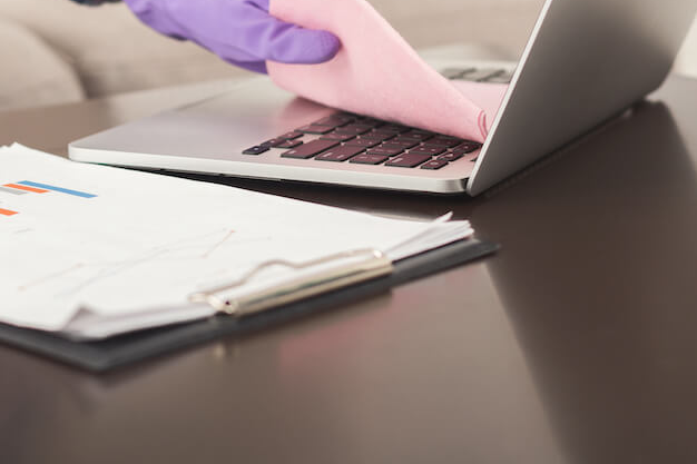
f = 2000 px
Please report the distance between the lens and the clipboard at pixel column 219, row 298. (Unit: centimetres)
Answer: Roughly 71.3 cm from the viewpoint.
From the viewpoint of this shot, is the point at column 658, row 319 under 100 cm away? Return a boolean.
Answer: True
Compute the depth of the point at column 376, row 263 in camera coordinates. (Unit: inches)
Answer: Close to 29.7 in.
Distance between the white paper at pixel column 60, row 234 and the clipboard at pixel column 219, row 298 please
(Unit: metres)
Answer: I'd say 0.095 m.
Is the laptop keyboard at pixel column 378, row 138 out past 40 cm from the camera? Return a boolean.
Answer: True
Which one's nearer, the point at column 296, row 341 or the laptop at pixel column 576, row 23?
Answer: The point at column 296, row 341 is closest.
